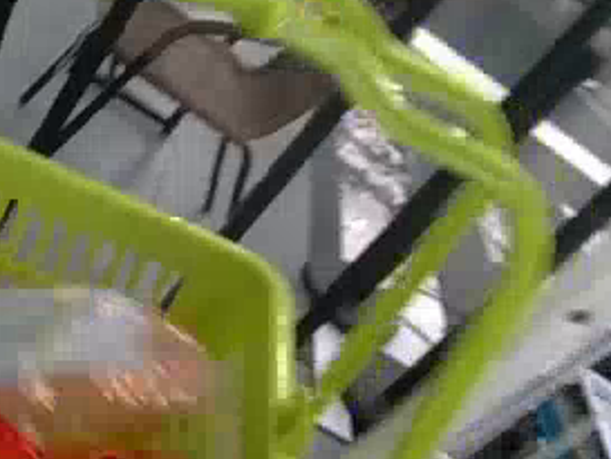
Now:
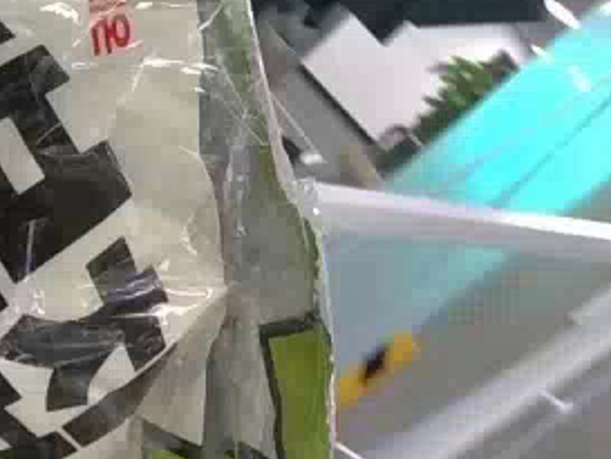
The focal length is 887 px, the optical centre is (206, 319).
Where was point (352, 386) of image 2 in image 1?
out of view
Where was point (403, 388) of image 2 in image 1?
out of view
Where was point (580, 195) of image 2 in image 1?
out of view
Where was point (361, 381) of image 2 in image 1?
out of view
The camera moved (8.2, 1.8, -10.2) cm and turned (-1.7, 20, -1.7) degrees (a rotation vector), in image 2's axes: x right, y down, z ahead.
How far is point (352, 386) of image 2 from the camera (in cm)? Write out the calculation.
Same point in image 1: out of view, so can't triangulate
Depth by eye ≈ 214.9 cm
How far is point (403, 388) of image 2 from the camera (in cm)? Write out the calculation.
Same point in image 1: out of view, so can't triangulate
Depth by eye ≈ 201.7 cm
